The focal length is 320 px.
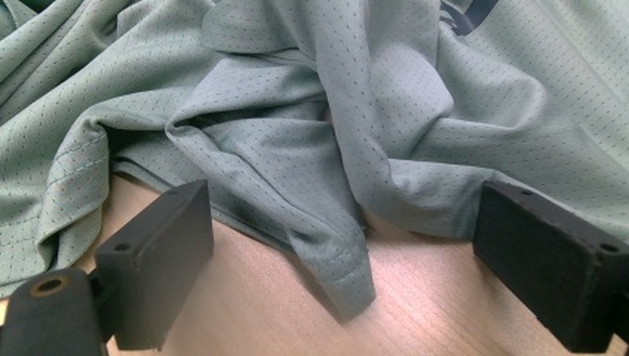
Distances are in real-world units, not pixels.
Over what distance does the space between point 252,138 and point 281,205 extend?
2.4 cm

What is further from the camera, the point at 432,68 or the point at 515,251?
the point at 432,68

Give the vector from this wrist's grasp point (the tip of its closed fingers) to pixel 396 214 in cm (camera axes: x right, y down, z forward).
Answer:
(1.6, 0.5, -1.5)

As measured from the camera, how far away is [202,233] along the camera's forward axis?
0.271 feet

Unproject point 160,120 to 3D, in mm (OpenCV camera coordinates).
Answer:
(-51, -19, 107)

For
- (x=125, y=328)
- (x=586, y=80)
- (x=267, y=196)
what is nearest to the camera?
(x=125, y=328)

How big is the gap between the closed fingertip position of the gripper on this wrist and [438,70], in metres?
0.06

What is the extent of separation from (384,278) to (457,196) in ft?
0.10

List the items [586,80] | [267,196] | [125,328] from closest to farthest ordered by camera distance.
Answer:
[125,328]
[267,196]
[586,80]

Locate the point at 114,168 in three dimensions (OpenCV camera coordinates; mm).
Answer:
(-70, -3, 112)

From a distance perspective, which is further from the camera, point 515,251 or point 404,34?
point 404,34

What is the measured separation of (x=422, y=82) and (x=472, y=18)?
63 millimetres

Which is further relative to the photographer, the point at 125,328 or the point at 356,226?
the point at 356,226

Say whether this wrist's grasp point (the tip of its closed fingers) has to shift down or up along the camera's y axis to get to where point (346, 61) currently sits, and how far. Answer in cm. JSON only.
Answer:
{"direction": "up", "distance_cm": 3.9}

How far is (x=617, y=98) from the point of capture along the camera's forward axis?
0.400ft

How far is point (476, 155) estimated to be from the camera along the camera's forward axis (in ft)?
0.34

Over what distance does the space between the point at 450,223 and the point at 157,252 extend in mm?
81

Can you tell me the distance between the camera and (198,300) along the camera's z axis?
94 mm

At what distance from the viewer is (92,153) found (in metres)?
0.10

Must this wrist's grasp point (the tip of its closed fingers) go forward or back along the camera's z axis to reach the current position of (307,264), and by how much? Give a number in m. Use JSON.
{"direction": "back", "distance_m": 0.028}

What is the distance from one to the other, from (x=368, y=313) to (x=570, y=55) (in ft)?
0.43

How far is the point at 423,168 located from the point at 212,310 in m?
0.07

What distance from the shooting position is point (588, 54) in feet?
0.46

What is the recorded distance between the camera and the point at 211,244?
100mm

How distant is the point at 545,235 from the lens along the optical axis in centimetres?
6.5

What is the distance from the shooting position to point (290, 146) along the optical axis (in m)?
0.10

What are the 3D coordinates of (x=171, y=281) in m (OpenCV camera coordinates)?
(-0.030, 0.022, 0.068)
